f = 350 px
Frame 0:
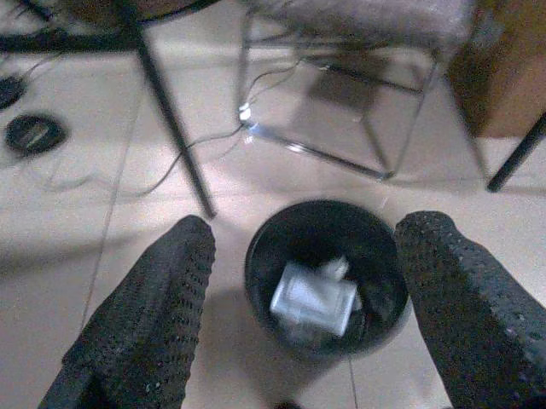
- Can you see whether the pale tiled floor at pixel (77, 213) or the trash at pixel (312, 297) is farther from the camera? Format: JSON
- {"answer": "pale tiled floor"}
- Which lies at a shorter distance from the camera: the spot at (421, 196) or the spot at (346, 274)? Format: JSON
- {"answer": "spot at (346, 274)"}
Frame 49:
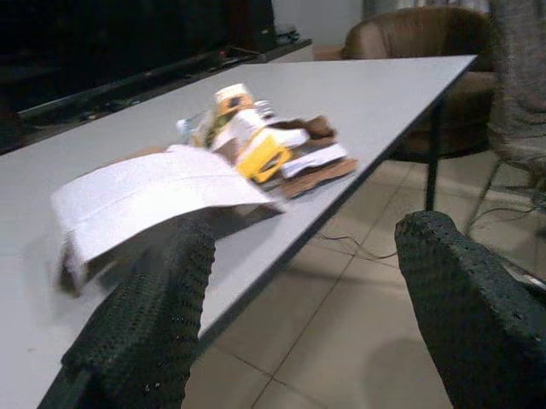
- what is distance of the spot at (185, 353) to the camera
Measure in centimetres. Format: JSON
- {"answer_cm": 7.6}
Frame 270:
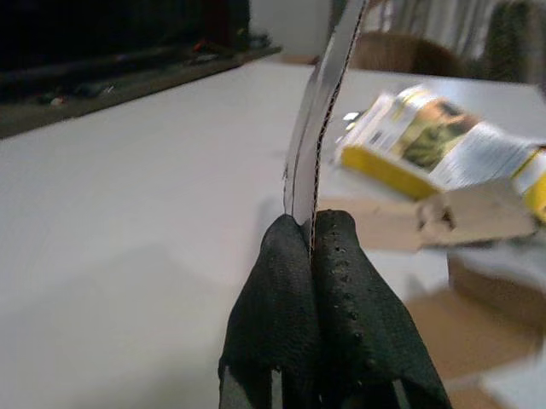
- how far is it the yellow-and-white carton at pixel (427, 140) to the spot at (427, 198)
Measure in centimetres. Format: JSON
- {"answer_cm": 6.0}
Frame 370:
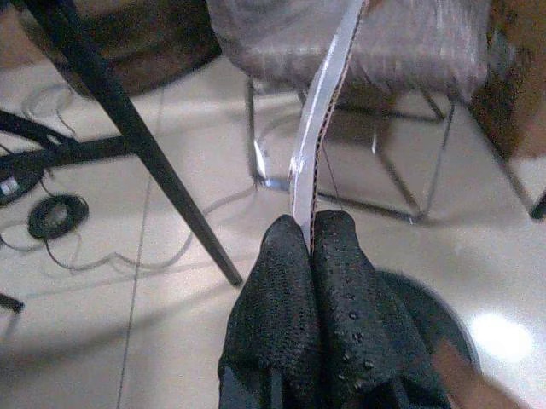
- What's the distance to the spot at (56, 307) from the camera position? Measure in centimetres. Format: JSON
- {"answer_cm": 84.3}
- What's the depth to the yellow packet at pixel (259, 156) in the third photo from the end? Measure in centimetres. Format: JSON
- {"answer_cm": 37.5}
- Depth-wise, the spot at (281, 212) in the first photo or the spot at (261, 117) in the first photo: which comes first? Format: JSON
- {"answer": "spot at (281, 212) in the first photo"}
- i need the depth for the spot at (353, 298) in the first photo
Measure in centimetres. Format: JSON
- {"answer_cm": 66.2}
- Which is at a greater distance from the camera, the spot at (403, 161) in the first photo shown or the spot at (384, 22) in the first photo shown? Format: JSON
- {"answer": "spot at (403, 161) in the first photo shown"}
